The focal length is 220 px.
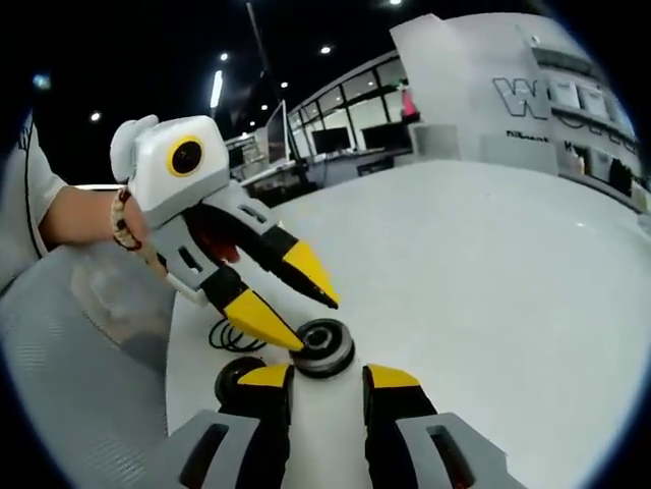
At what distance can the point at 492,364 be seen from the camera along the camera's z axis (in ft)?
0.310

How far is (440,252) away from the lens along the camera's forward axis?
21.8 cm

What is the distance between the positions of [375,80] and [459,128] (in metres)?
1.902

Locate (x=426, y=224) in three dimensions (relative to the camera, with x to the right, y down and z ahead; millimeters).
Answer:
(143, -53, 287)

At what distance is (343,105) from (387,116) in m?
1.026

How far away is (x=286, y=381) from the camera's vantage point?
86 millimetres

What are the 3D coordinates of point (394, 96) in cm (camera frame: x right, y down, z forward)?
(104.5, -260.2, 255.0)

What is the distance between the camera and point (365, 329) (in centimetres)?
15.5

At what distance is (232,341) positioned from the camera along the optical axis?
0.552 ft

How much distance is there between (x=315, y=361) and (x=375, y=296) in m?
0.086

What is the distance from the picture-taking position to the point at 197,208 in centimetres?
13.6

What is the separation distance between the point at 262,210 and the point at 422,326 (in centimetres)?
14.7

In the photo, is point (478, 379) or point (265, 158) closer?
point (478, 379)

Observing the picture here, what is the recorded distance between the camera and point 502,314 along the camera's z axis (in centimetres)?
12.2

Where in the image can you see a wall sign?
[529, 97]

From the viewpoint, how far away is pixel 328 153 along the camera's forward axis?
99.35 inches

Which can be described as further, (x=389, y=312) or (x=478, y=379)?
(x=389, y=312)

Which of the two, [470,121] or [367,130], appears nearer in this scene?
[470,121]
